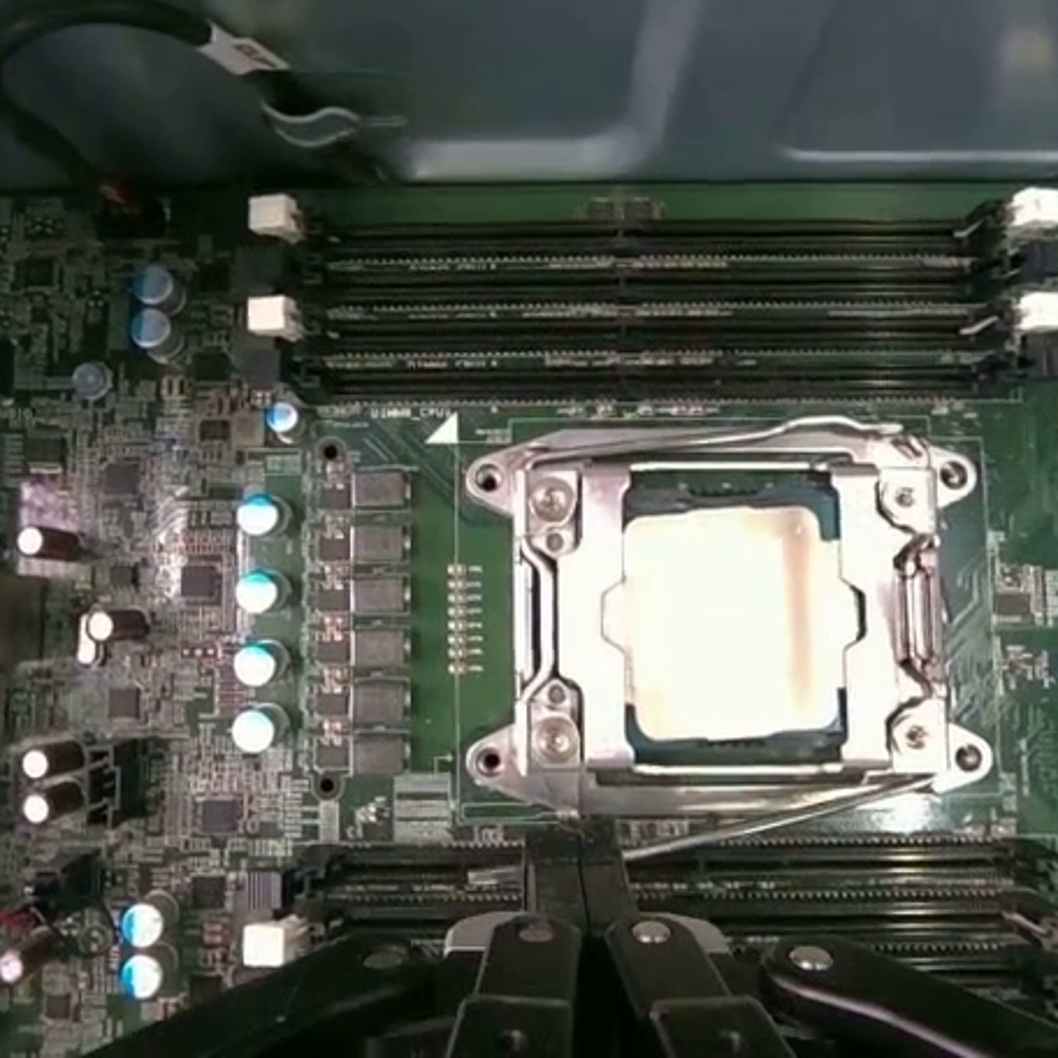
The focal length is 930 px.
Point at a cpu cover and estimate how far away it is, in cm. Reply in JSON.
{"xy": [562, 618], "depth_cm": 17.7}
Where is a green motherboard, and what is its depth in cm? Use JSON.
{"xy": [386, 527], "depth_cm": 17.9}
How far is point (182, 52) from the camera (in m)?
0.149
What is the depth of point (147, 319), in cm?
18.1
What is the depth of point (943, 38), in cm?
14.8
